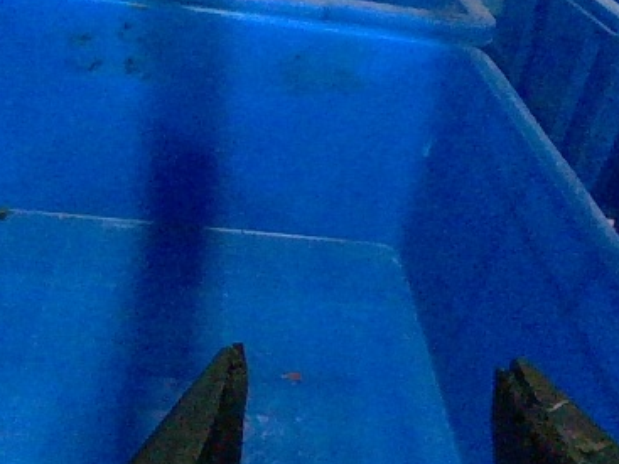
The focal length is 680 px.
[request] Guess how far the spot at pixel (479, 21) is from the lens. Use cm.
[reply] Roughly 44.4 cm
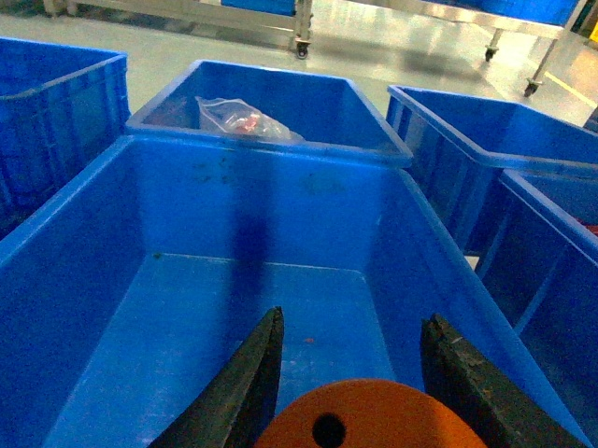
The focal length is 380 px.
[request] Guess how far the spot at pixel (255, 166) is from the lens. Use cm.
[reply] Roughly 44.8 cm
